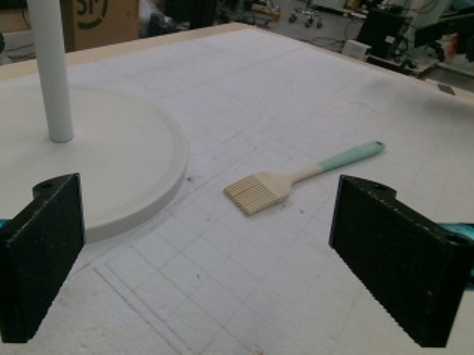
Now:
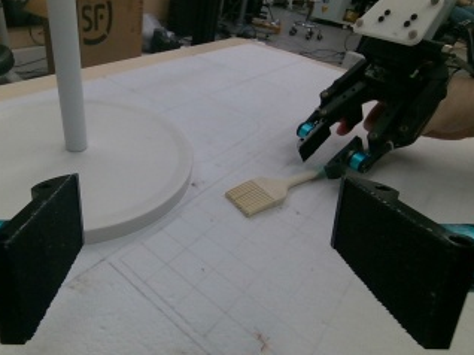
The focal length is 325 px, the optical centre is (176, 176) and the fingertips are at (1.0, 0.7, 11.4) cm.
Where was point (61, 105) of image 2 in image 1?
[43, 90]
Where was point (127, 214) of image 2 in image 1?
[115, 213]
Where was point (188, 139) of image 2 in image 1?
[184, 129]
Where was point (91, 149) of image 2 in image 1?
[77, 140]
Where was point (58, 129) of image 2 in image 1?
[41, 117]
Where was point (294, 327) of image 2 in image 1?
[299, 343]
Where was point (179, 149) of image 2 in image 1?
[174, 140]
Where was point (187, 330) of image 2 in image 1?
[179, 348]
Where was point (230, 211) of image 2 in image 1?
[229, 209]
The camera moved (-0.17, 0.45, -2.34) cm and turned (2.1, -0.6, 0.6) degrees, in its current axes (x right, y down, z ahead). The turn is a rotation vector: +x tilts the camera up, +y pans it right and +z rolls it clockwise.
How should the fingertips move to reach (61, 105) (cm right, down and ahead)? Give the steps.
In image 1: (43, 90)
Lens distortion: small
Without the rotation = (43, 90) rotated by (-2.1, 0.6, -0.6) degrees = (47, 104)
Disparity in x = 47 - 61 = -14 px
Pixels from centre = 47 - 176 = -129 px
Depth = (focal length * move right - pixels from centre * move ahead) / disparity = (325 * (-0.17) - (-129) * (-2.34)) / (-14) = (-55.25 - 301.86) / (-14) = -357.11 / (-14) = 25.5 cm
Right of the camera = (x - centre x) * depth / focal length = (61 - 176) * 25.5 / 325 = -9.0 cm
Down from the camera = (y - centre y) * depth / focal length = (105 - 176) * 25.5 / 325 = -5.6 cm
Offset = (right, down, depth) - fingertips = (-9.0, -5.6, 25.5) - (1.0, 0.7, 11.4) = (-10.0, -6.3, 14.1) cm
Between the fingers? no
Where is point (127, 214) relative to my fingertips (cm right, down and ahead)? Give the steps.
In image 1: (115, 213)
Lens distortion: small
Without the rotation = (115, 213) rotated by (-2.1, 0.6, -0.6) degrees = (119, 226)
Disparity in y = 226 - 214 = 12 px
Pixels from centre = 226 - 176 = 50 px
Depth = (focal length * move down - pixels from centre * move ahead) / disparity = (325 * 0.45 - 50 * (-2.34)) / 12 = (146.25 - (-117)) / 12 = 263.25 / 12 = 21.9 cm
Right of the camera = (x - centre x) * depth / focal length = (127 - 176) * 21.9 / 325 = -3.3 cm
Down from the camera = (y - centre y) * depth / focal length = (214 - 176) * 21.9 / 325 = 2.6 cm
Offset = (right, down, depth) - fingertips = (-3.3, 2.6, 21.9) - (1.0, 0.7, 11.4) = (-4.3, 1.9, 10.5) cm
Between the fingers? no
